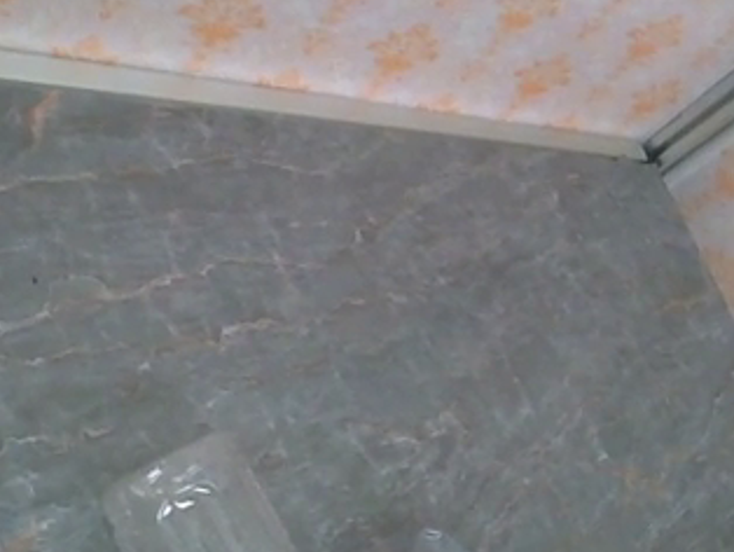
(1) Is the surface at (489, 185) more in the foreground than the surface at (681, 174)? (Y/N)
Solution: Y
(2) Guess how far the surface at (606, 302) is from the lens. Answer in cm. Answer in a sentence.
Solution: Along the camera's viewing axis, the surface at (606, 302) is 68.8 cm out.
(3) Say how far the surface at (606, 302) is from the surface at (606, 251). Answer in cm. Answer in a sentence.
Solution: distance from the surface at (606, 302) to the surface at (606, 251) is roughly 5.2 cm
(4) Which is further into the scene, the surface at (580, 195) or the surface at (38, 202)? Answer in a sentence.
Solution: Out of the surface at (580, 195) and the surface at (38, 202), the one further from the camera is the surface at (580, 195).
